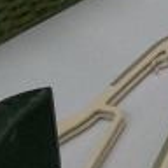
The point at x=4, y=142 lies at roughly 76 millimetres from the camera.
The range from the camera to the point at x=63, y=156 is 316 millimetres.
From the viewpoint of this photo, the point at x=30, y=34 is 476 millimetres away.
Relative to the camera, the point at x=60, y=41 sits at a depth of 449 millimetres.
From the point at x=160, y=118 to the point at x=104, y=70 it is 91 millimetres.
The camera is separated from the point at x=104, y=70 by 385 millimetres.
